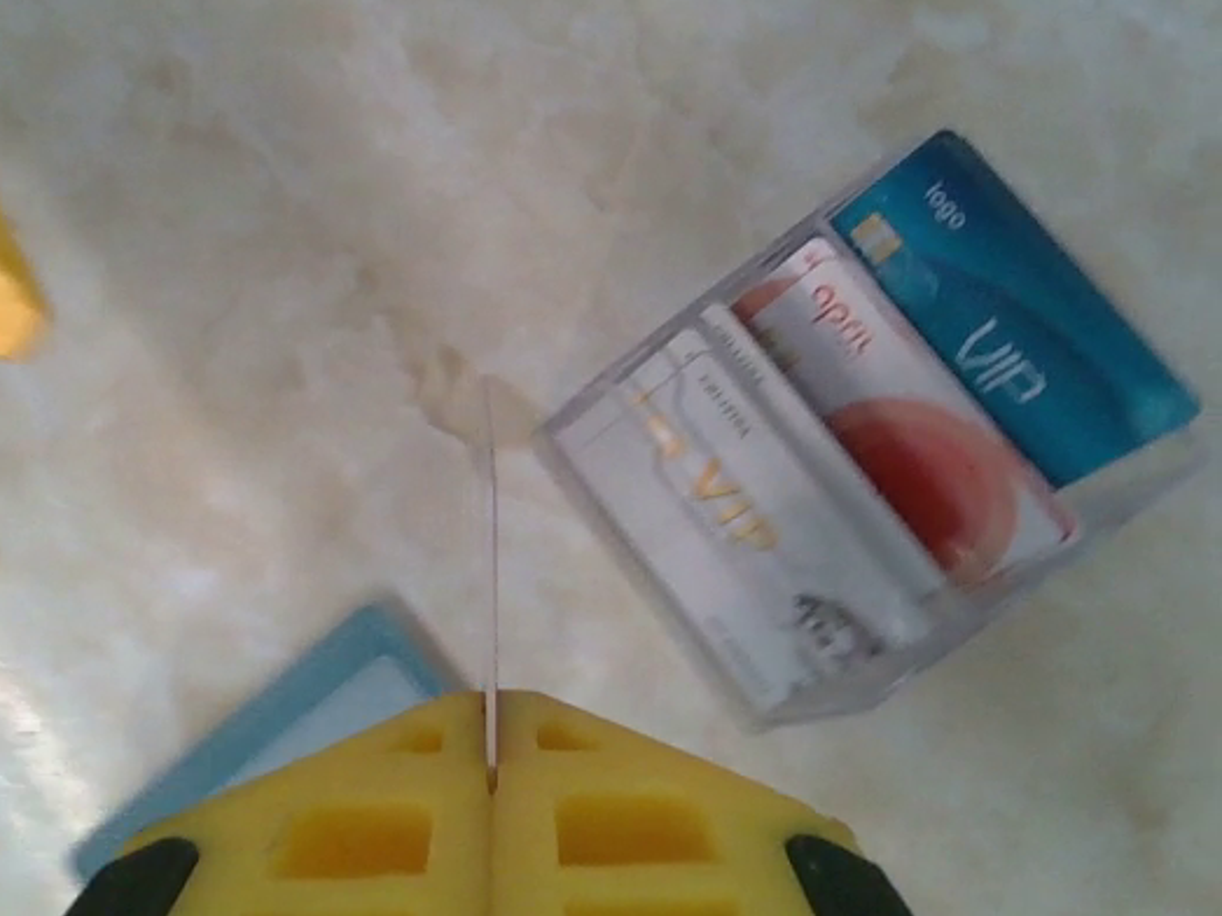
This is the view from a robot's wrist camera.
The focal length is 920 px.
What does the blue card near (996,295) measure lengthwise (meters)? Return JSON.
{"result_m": 0.087}
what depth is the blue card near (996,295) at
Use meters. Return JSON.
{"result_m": 0.220}
